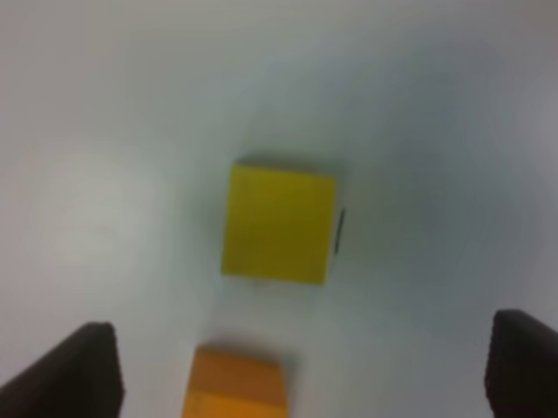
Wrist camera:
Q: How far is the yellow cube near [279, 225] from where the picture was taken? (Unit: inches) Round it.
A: 8 in
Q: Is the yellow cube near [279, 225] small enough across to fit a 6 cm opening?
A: yes
